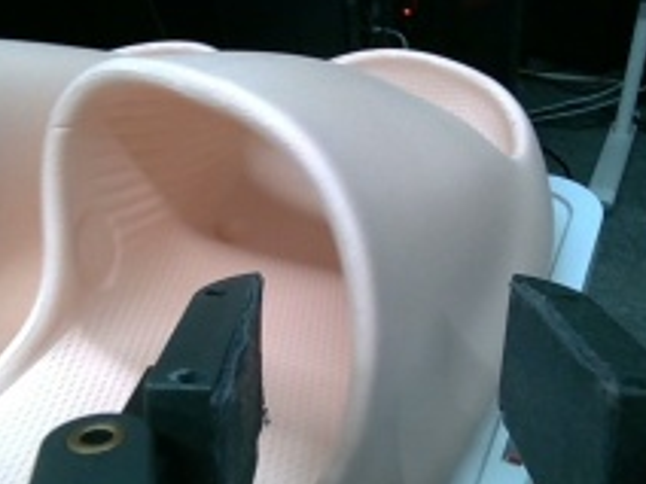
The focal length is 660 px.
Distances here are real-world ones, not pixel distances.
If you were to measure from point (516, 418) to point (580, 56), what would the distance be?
2.16 meters

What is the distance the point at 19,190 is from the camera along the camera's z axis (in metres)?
0.16

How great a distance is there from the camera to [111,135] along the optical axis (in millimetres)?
152

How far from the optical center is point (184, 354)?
7.6cm

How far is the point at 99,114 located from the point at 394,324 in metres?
0.08

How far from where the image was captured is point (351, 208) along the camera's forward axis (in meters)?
0.11

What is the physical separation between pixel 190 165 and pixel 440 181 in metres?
0.07

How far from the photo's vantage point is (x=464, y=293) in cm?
14.0

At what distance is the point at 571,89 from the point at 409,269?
7.084 feet

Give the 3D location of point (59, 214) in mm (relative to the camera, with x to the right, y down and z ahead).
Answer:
(-57, -6, 145)

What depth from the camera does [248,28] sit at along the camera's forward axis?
5.049 feet

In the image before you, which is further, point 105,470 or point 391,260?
point 391,260

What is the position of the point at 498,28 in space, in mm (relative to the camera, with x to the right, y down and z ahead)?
(386, -469, 1485)

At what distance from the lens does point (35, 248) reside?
0.541 feet

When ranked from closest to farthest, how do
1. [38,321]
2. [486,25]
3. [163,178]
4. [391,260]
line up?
[391,260] → [38,321] → [163,178] → [486,25]

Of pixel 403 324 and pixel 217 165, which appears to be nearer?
pixel 403 324

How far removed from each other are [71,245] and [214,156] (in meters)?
0.06

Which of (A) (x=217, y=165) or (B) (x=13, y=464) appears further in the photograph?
(A) (x=217, y=165)

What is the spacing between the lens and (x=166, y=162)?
0.562ft

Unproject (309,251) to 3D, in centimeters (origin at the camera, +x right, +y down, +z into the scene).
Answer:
(-0.4, 0.3, 18.6)

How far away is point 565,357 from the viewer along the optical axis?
3.09 inches

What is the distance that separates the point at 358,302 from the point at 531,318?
3.1 centimetres

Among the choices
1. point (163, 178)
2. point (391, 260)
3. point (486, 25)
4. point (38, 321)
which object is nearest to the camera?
point (391, 260)
